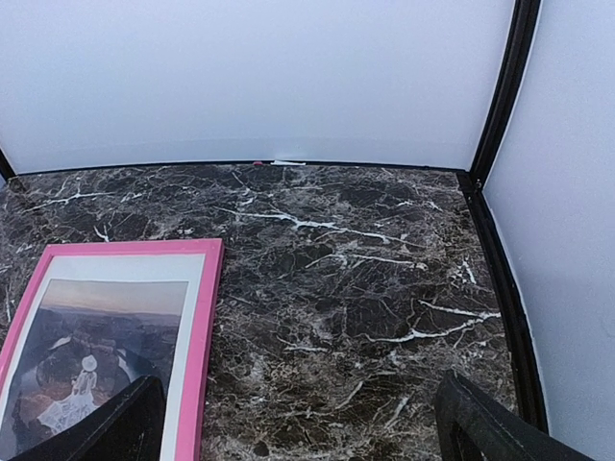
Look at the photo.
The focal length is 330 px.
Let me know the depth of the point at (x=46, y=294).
0.403 metres
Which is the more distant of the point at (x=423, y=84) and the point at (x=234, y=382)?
the point at (x=423, y=84)
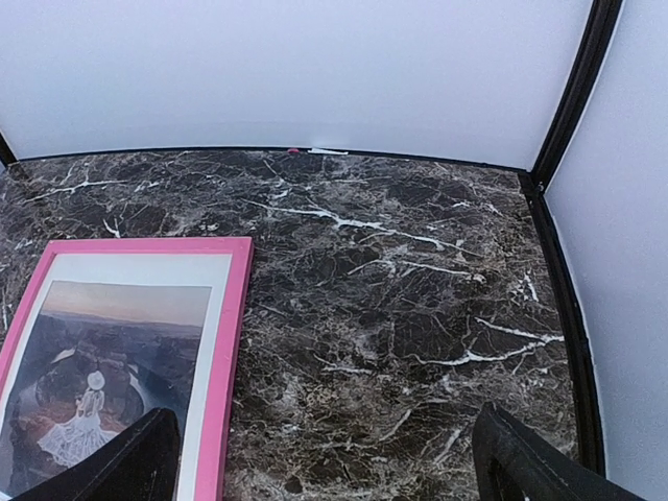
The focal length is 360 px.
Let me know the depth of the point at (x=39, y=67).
0.470 metres
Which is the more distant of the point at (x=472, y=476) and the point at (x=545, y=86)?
the point at (x=545, y=86)
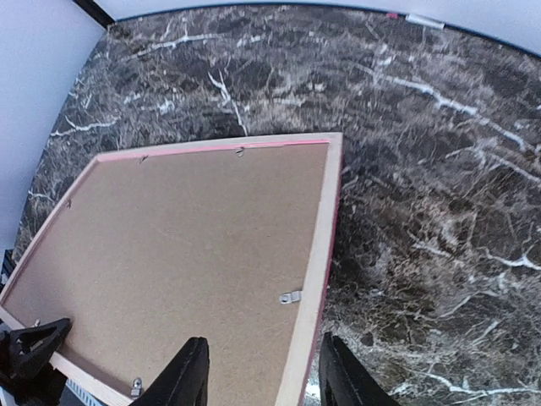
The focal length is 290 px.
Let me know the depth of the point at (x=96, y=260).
0.296 metres
